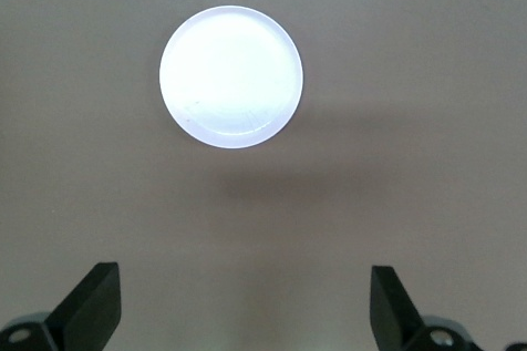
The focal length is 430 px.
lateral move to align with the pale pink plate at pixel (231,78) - left 4.5 cm
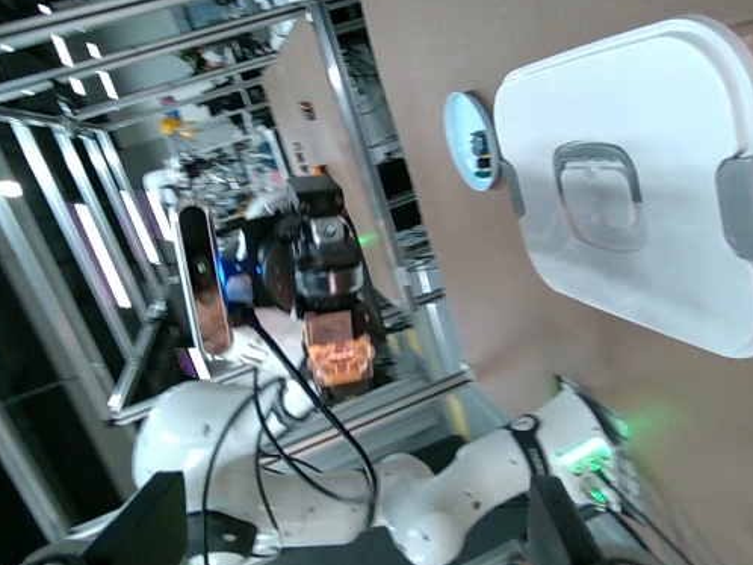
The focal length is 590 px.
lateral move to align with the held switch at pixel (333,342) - left 2.8 cm
